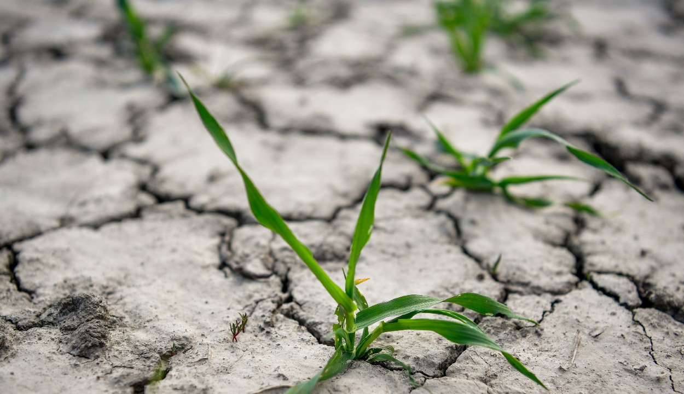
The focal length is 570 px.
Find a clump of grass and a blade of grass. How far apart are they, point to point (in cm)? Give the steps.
Clump of grass: pixel (511, 139), depth ≈ 34.0 cm
Blade of grass: pixel (267, 209), depth ≈ 24.6 cm
Offset in the image plane ≈ 13.8 cm
Depth offset = 34.0 - 24.6 = 9.4 cm
Distance = √(offset in the image plane² + depth offset²) = √(13.8² + 9.4²) = 16.7 cm
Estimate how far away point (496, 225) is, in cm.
34.7
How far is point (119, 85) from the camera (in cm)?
47.1
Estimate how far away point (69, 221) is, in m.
0.34
